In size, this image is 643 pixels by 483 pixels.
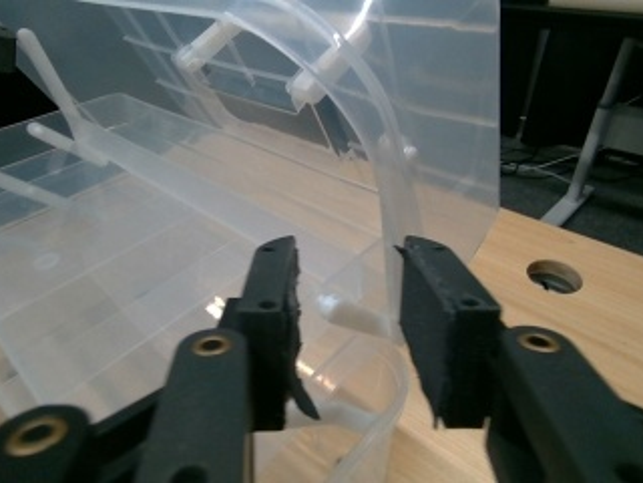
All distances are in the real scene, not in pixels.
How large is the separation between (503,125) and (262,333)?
2.297 m

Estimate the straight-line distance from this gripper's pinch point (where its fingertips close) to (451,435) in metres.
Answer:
0.243

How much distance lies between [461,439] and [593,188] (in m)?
1.789

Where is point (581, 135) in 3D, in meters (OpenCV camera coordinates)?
(1.142, -0.463, 1.921)

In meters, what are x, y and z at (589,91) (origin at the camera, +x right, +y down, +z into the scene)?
(1.104, -0.616, 1.802)

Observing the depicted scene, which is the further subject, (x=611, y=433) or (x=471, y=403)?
(x=471, y=403)

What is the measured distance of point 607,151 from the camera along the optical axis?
1.885 metres

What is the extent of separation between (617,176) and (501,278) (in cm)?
178.2

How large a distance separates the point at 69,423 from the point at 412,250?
2.72 inches

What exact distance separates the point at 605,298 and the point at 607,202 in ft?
5.031

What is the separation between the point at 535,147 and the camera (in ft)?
6.683

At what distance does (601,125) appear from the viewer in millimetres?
1485

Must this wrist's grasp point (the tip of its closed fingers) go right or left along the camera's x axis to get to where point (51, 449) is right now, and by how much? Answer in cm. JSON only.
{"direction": "left", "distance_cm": 3.8}

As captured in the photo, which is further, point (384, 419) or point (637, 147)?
point (637, 147)

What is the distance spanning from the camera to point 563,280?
431 mm

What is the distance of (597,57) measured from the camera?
171.7cm

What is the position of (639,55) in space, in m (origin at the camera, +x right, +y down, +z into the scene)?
(1.093, -0.638, 1.505)

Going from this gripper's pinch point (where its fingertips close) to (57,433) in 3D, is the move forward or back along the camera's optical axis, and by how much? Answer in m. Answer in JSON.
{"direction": "back", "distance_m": 0.061}

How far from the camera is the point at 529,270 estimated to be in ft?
1.447

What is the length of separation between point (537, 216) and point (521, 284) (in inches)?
53.18

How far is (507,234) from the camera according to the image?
0.483 meters

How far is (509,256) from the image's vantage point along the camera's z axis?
454 millimetres

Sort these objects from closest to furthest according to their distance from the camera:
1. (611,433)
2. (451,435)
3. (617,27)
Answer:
(611,433) < (451,435) < (617,27)

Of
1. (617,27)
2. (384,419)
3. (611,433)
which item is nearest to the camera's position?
(611,433)

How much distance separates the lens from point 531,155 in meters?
1.988

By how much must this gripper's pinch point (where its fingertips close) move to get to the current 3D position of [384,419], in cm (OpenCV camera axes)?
(2.2, 7.6, 9.1)

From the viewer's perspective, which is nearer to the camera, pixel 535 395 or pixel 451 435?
pixel 535 395
